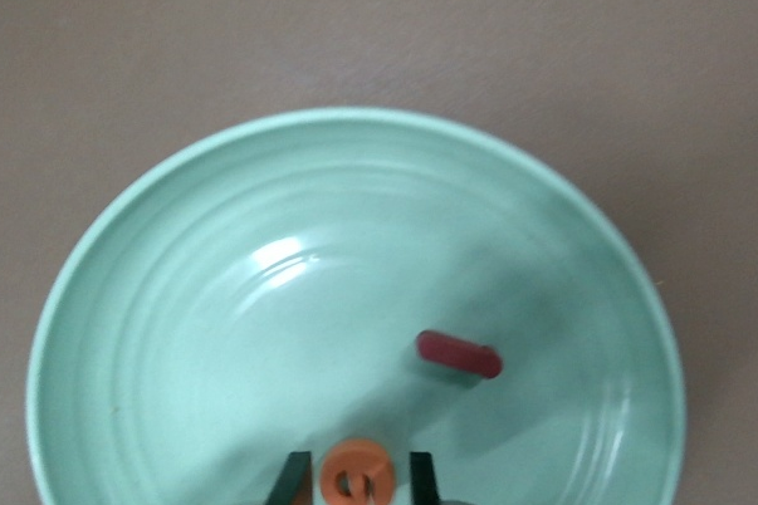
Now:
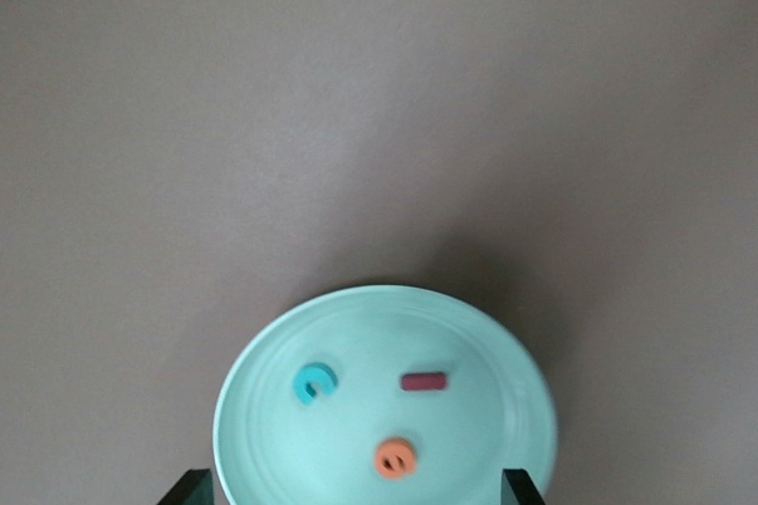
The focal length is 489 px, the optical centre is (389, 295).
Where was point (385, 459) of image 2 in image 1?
[341, 472]
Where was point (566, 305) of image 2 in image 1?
[733, 300]
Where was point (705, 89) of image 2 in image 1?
out of view
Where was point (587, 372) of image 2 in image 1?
[726, 427]
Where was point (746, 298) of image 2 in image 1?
out of view
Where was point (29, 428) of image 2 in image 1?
out of view
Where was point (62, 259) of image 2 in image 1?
out of view
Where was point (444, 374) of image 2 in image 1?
[496, 354]
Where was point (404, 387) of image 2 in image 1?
[420, 351]
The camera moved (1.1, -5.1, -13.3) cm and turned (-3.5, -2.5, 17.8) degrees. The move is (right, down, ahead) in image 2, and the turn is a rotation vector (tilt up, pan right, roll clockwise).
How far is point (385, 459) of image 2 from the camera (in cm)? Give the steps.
In image 1: (341, 472)
Lens distortion: small
Without the rotation = (341, 472) rotated by (3.5, 2.5, -17.8) degrees = (413, 442)
Shift in x = 413 − 385 = 28 px
Pixels from centre = 413 − 389 = 24 px
Depth = (focal length × move right − pixels from centre × move ahead) / shift = (489 × 1.1 − 24 × (-13.3)) / 28 = (537.9 − (-319.2)) / 28 = 857.1 / 28 = 30.6 cm
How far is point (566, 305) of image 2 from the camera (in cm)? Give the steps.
In image 1: (733, 300)
Lens distortion: small
Without the rotation = (733, 300) rotated by (3.5, 2.5, -17.8) degrees = (748, 157)
Shift in x = 748 − 566 = 182 px
Pixels from centre = 748 − 389 = 359 px
Depth = (focal length × move right − pixels from centre × move ahead) / shift = (489 × 1.1 − 359 × (-13.3)) / 182 = (537.9 − (-4774.7)) / 182 = 5312.6 / 182 = 29.2 cm
